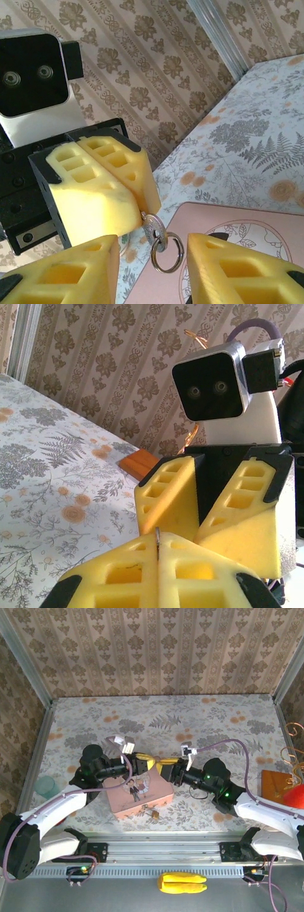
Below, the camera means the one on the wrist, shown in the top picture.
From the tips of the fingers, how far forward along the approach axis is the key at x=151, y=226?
Roughly 0.7 cm

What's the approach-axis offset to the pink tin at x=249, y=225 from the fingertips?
Roughly 13.4 cm

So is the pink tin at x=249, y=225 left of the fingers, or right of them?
Right

